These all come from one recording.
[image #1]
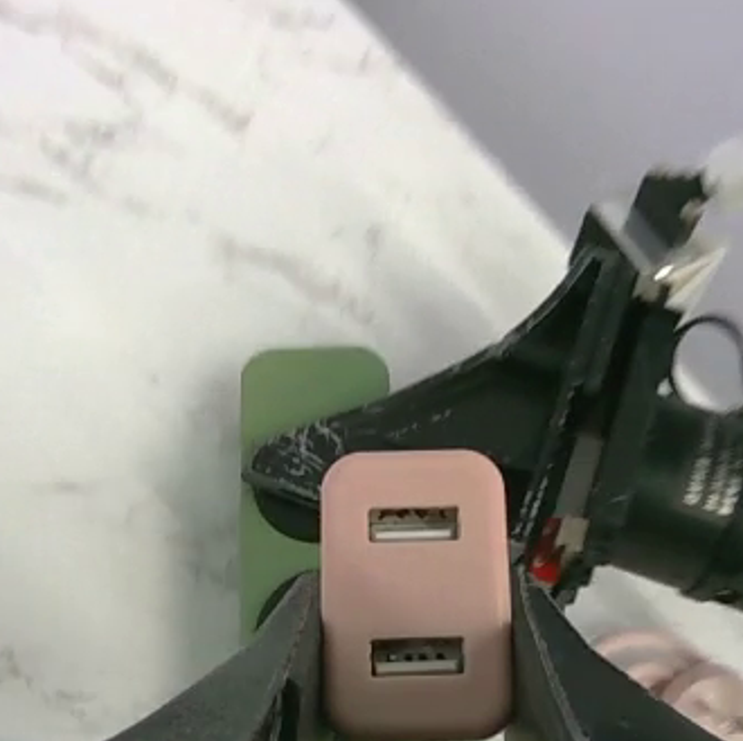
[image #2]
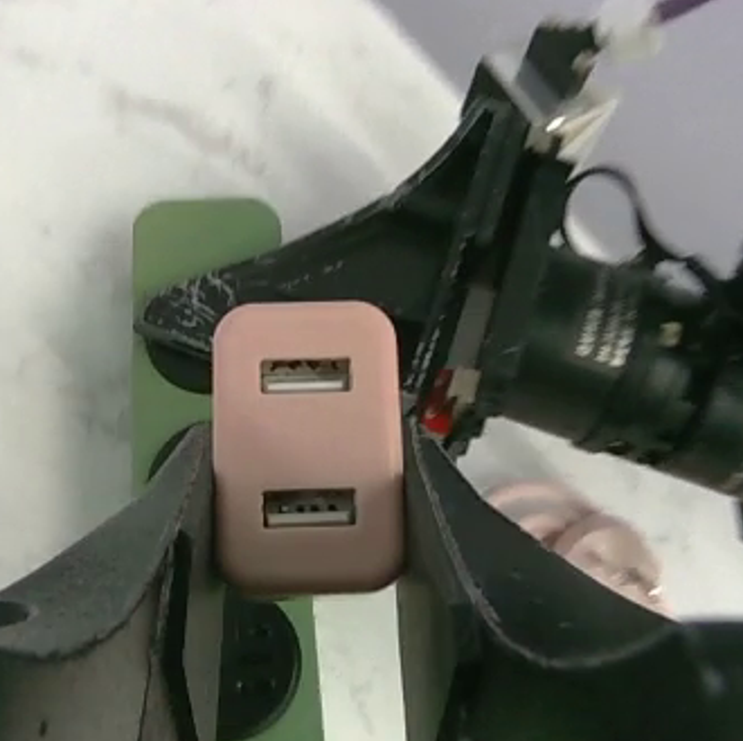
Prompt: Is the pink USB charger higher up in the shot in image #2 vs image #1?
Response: yes

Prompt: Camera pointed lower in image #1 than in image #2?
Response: no

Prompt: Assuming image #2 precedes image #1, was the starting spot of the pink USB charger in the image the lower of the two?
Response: no

